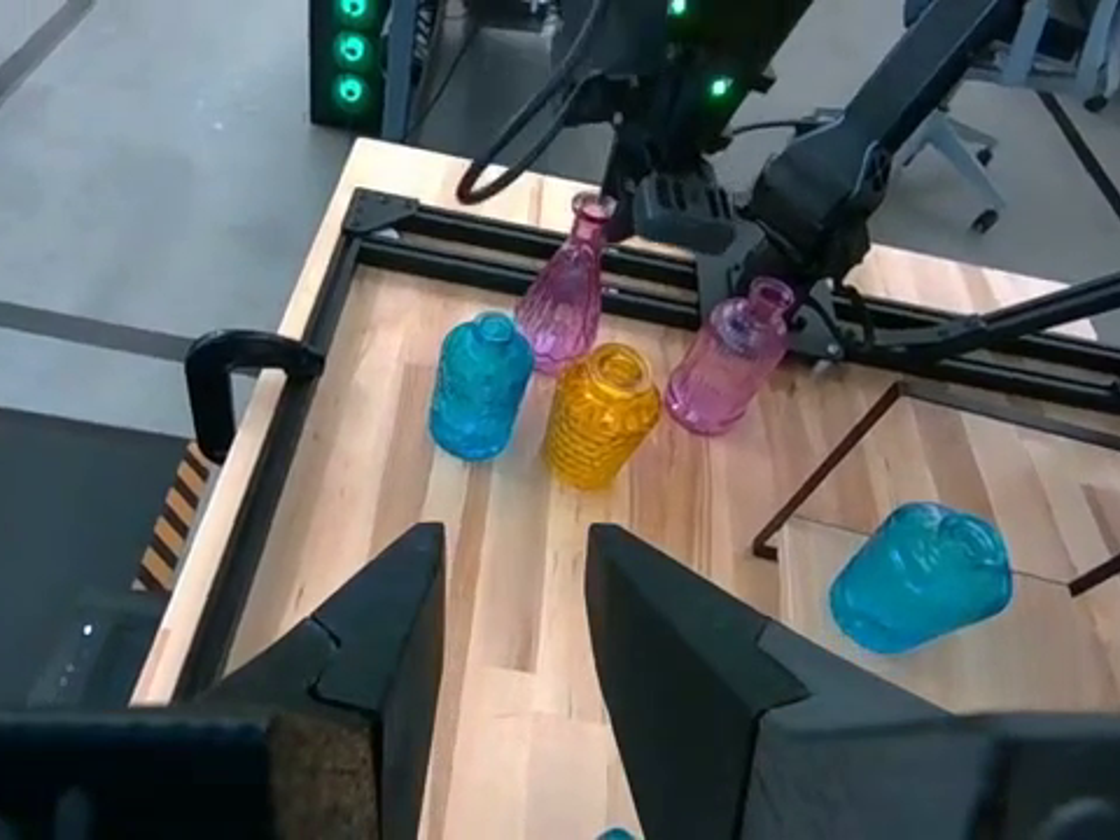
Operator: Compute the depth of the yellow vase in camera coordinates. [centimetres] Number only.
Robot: 49.1
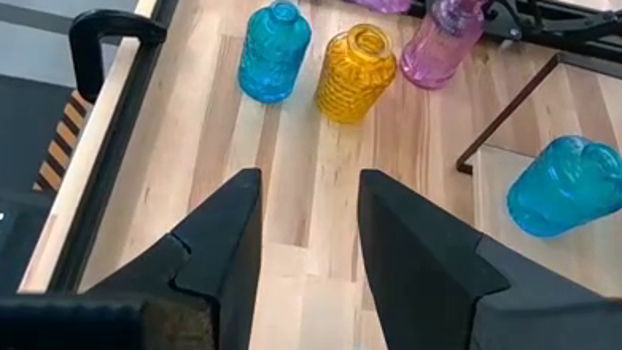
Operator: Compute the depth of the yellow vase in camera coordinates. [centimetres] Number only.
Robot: 48.8
